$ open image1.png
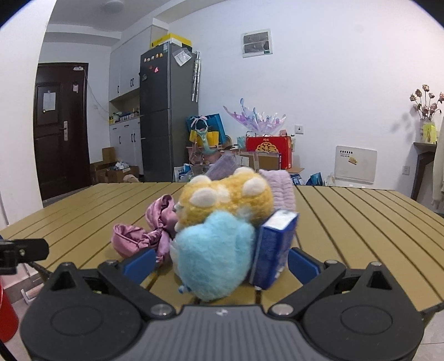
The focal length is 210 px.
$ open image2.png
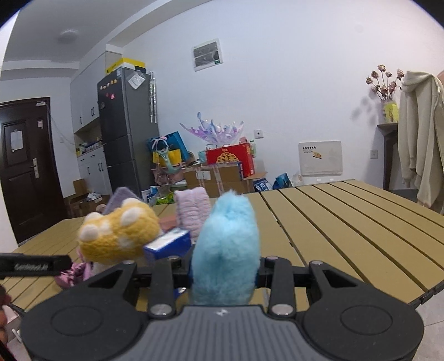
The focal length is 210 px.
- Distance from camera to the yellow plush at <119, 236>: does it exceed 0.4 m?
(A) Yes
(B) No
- B
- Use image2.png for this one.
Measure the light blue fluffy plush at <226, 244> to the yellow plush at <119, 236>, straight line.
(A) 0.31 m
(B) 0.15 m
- B
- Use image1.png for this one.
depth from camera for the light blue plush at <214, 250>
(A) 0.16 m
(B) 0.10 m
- A
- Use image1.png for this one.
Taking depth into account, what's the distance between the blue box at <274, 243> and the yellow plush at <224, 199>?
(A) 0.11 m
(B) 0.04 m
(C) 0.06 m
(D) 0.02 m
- C
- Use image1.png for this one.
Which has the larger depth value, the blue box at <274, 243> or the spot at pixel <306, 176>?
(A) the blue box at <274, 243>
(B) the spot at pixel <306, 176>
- B
